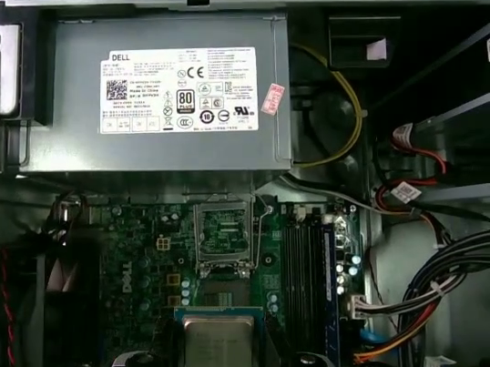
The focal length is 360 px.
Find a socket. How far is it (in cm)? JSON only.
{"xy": [225, 234], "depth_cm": 31.3}
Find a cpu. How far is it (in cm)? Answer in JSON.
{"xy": [217, 353], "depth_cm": 14.5}
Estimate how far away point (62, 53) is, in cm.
18.1
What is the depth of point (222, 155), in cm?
17.6
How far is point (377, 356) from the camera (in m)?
0.271
